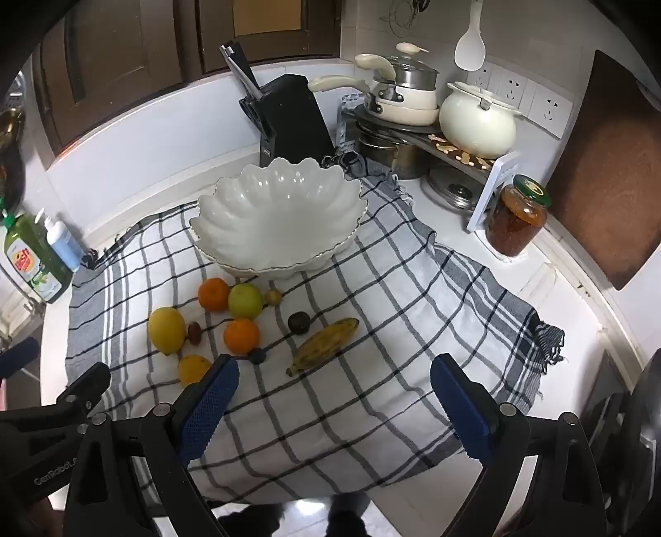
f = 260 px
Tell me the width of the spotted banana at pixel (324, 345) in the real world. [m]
Roughly 0.036 meters.
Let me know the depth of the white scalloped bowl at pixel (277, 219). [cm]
That's 44.3 centimeters.
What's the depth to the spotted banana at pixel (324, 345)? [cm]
The spotted banana at pixel (324, 345) sits about 29.2 centimeters away.
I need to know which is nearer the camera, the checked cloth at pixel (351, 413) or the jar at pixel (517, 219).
The closer one is the checked cloth.
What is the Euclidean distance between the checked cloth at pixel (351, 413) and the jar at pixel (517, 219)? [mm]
It comes to 404 millimeters.
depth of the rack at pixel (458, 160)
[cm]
Maybe 37.8 centimeters.
